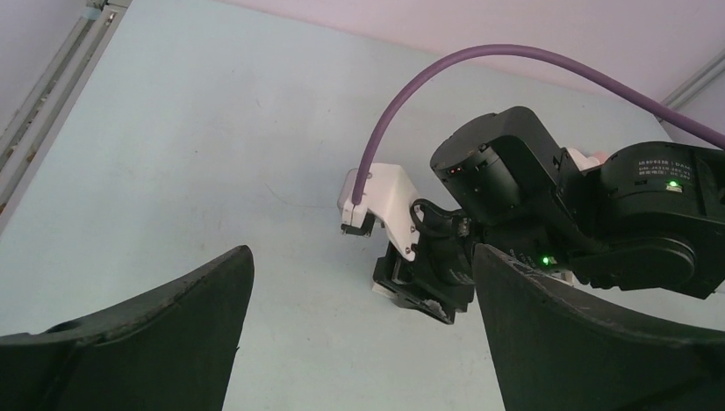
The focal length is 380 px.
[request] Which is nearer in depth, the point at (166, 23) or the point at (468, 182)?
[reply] The point at (468, 182).
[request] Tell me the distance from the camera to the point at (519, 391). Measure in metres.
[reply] 0.105 meters.
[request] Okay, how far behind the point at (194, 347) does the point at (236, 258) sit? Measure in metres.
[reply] 0.032 meters.
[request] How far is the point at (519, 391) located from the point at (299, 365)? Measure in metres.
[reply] 0.289 meters.
